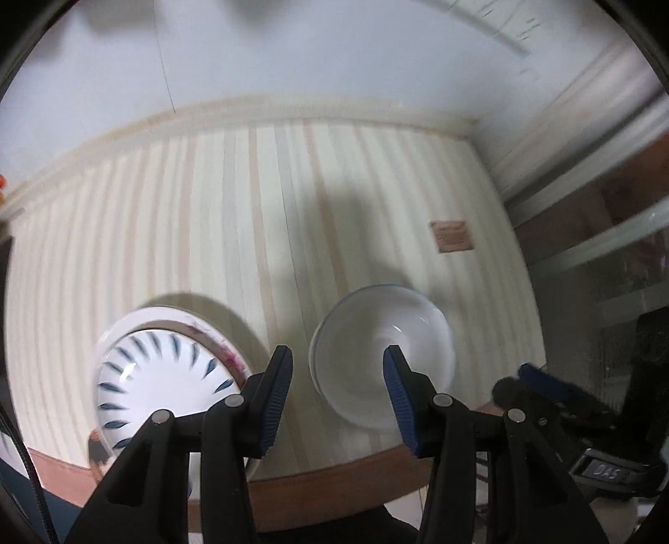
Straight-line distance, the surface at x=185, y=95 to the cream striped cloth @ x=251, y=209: 20.3 centimetres.
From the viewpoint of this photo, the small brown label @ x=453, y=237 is 34.5 centimetres away.
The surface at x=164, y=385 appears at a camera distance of 20.3 centimetres.
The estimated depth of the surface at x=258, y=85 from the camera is 26.0 centimetres.
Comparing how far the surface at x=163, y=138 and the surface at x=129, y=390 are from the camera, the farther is the surface at x=163, y=138.
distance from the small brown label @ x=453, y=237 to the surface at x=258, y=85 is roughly 35.3 centimetres
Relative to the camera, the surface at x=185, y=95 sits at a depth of 23.0 centimetres.
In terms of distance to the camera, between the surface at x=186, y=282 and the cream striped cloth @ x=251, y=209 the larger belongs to the cream striped cloth @ x=251, y=209.
